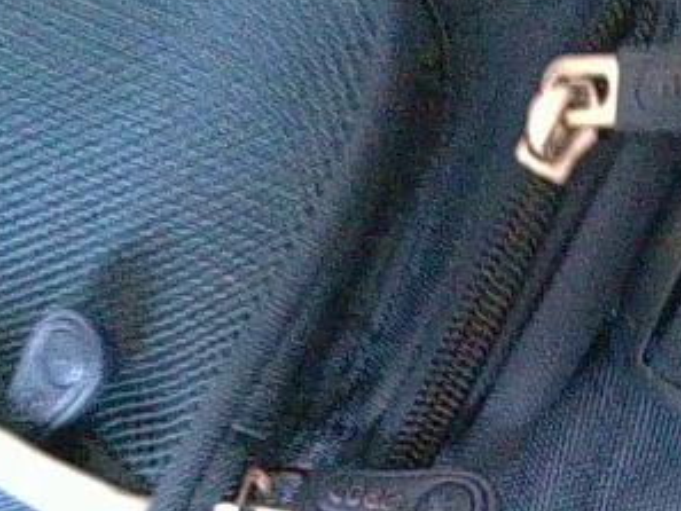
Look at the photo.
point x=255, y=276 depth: 0.12 m
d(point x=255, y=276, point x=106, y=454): 0.03 m
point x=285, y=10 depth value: 0.13 m
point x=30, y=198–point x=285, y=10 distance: 0.05 m
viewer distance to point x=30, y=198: 0.14 m
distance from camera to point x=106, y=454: 0.13 m
